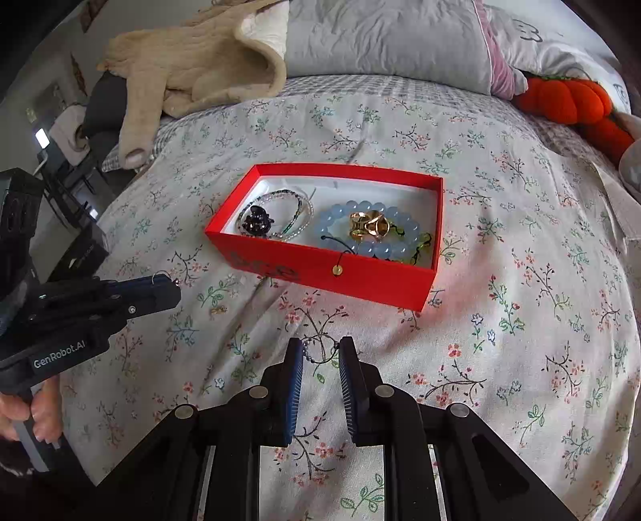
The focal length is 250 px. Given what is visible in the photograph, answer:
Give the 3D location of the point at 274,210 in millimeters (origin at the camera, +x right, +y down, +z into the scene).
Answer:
(-43, -64, 213)

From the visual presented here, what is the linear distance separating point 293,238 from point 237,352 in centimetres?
10.0

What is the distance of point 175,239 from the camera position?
0.268 meters

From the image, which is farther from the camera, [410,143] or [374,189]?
[410,143]

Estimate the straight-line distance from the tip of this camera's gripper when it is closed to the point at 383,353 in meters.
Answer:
0.052

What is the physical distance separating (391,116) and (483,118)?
165mm

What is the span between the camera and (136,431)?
0.479ft

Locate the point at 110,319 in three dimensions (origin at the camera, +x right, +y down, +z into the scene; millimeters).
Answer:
(-113, 20, 95)

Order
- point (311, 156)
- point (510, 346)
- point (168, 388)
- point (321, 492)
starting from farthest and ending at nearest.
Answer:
point (311, 156) → point (168, 388) → point (510, 346) → point (321, 492)

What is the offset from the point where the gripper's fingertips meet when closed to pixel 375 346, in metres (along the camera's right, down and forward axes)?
(0.036, 0.008, 0.034)

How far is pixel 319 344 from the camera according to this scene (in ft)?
0.556

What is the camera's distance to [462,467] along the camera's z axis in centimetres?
4.1

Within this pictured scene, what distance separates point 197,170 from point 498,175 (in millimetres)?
474

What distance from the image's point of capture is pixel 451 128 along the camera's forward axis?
0.284m

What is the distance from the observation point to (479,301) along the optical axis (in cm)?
16.3

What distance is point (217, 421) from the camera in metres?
0.063

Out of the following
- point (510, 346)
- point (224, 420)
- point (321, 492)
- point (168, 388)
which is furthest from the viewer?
point (168, 388)

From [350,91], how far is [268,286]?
16.02 inches

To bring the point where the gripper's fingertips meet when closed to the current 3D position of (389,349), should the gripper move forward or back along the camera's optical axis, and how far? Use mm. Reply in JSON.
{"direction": "forward", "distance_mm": 31}

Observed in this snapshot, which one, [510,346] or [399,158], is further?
[399,158]

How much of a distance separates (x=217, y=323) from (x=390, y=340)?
145mm

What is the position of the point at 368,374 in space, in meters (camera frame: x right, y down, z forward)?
(0.017, 0.034, 0.085)

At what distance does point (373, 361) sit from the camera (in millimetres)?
158

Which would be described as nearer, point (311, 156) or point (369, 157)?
point (369, 157)

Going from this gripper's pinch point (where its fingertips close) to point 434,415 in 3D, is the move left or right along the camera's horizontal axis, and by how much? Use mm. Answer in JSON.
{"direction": "right", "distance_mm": 35}

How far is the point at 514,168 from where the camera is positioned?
9.65 inches

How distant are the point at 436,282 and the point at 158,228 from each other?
0.352 metres
